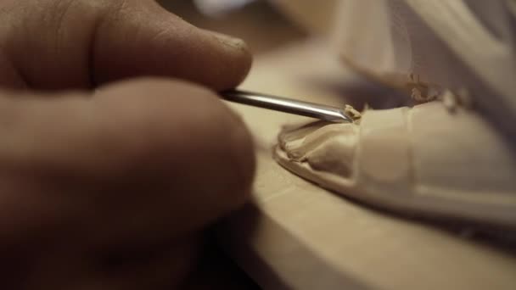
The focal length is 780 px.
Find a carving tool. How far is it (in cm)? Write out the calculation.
Position in the image: (288, 105)
Opposite edges: (221, 93), (351, 119)
Apparent size = sqrt((351 - 221)**2 + (119 - 93)**2) = 133 px
Real size ~ 3.4 cm
Depth = focal length * real size / apparent size = 780 * 3.4 / 133 = 19.9 cm
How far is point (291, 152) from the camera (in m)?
0.186
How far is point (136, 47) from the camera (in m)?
0.199
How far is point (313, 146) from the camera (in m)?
0.181
